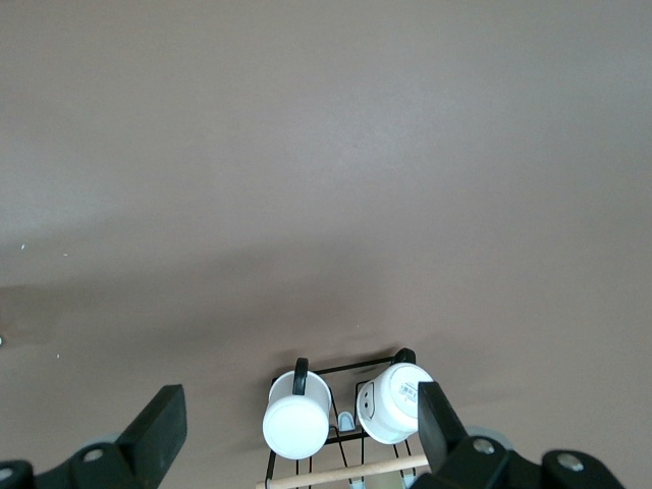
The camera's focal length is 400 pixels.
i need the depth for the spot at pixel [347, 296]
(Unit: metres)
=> Estimated at 0.637 m.
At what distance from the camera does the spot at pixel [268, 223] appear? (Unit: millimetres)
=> The spot at pixel [268, 223] sits about 615 mm away.
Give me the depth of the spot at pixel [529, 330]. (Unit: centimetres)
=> It's about 65.2 cm away.
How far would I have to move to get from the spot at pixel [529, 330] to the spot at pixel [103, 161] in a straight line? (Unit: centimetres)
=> I'd say 72.9 cm.
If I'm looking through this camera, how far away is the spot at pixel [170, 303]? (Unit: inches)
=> The depth is 24.9 in.
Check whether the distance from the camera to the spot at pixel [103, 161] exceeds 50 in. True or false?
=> False.
